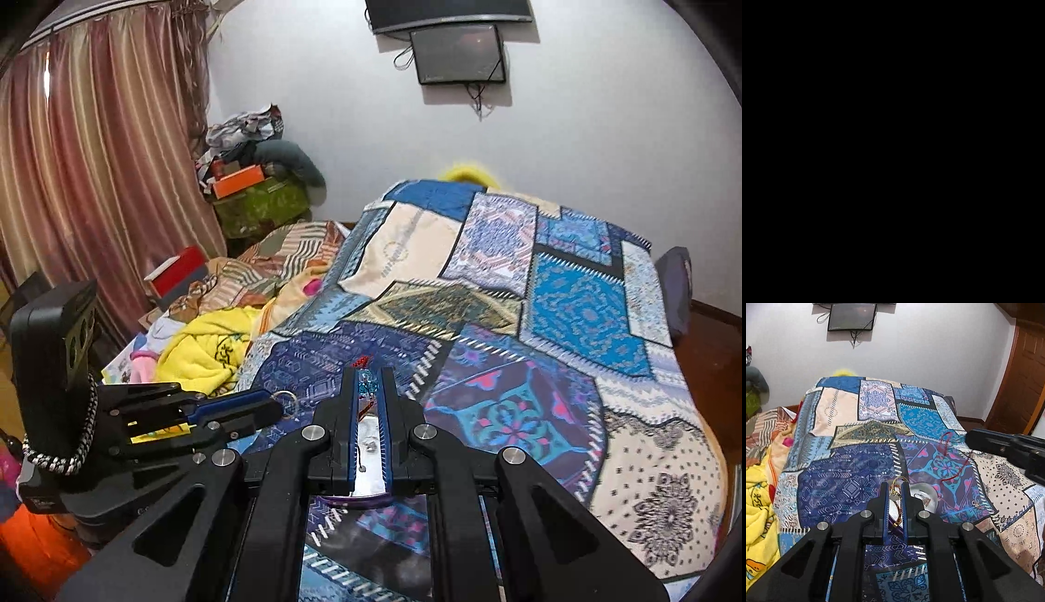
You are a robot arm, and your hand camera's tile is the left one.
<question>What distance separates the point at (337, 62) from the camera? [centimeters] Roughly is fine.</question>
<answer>Close to 110 cm.</answer>
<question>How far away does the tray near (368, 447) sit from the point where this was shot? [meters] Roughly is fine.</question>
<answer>I'd estimate 0.23 m.</answer>
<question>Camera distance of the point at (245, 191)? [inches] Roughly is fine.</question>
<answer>The camera is 54 in from the point at (245, 191).</answer>
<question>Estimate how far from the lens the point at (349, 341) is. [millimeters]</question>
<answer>Roughly 341 mm.</answer>
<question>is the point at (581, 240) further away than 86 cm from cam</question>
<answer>No.</answer>
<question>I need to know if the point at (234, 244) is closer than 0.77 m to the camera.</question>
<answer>No.</answer>
